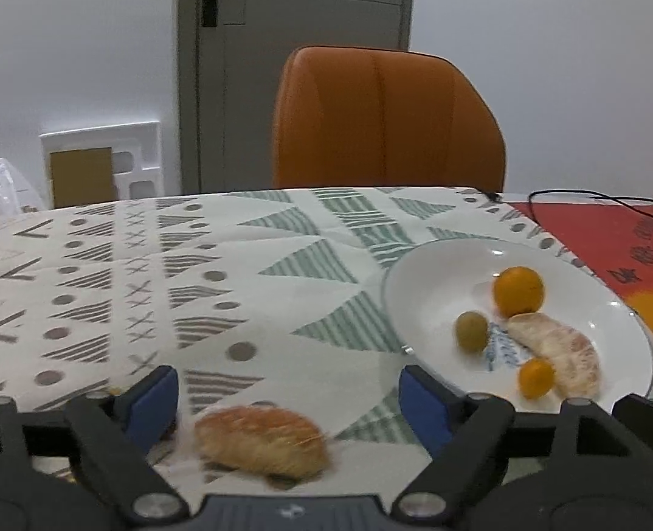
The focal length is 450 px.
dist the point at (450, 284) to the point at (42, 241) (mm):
384
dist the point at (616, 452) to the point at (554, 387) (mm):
219
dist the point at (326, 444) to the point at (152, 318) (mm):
152
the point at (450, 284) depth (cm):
35.1
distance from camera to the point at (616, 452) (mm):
75
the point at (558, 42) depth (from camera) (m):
0.952
